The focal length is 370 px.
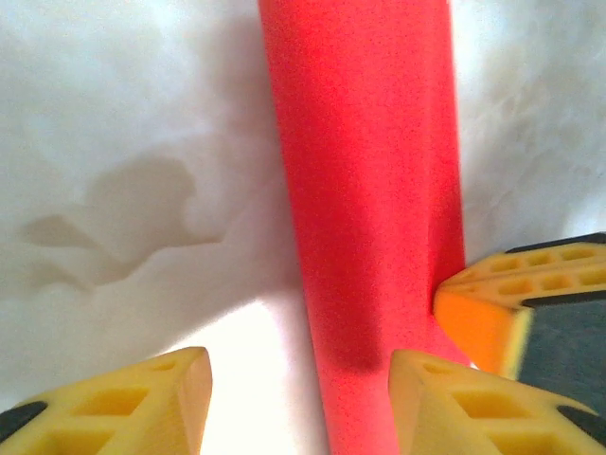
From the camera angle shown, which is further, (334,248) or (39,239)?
(334,248)

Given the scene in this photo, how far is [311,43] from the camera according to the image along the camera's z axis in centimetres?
9.3

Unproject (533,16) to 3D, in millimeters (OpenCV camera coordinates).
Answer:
(98, -89, 153)

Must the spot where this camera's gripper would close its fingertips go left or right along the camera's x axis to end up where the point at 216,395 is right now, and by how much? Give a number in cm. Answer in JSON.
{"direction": "left", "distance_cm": 2.5}

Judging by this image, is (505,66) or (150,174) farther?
(505,66)

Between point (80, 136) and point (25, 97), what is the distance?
1.2 cm

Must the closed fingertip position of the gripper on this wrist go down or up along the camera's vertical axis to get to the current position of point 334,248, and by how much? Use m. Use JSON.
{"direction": "up", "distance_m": 0.029}

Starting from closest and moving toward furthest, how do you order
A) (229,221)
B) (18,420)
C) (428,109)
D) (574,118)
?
(18,420) < (229,221) < (428,109) < (574,118)

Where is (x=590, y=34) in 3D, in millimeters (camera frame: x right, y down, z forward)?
(139, -93, 175)

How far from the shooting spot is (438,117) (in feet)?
0.442

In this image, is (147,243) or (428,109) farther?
(428,109)

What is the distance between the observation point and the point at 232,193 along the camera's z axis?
0.104 meters

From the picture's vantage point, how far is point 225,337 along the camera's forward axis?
11.0 cm

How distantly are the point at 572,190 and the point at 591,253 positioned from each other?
0.075 m

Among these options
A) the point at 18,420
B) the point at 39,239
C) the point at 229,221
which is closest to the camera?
the point at 18,420

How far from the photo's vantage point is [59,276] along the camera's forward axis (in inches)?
3.41

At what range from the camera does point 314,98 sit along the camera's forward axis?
0.097 meters

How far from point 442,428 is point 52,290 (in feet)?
0.287

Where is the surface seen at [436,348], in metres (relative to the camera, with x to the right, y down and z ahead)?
(0.060, 0.050, 0.158)

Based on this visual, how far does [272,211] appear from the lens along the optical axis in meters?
0.111

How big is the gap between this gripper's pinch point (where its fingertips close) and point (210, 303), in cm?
3.1

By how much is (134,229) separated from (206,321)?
1.30 inches

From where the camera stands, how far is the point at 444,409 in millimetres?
63

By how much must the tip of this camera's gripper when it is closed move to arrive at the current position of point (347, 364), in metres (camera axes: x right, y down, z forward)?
(0.016, 0.010, 0.029)

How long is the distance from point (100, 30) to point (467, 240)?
0.146 meters

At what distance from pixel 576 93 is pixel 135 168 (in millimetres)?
202

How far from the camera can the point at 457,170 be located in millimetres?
145
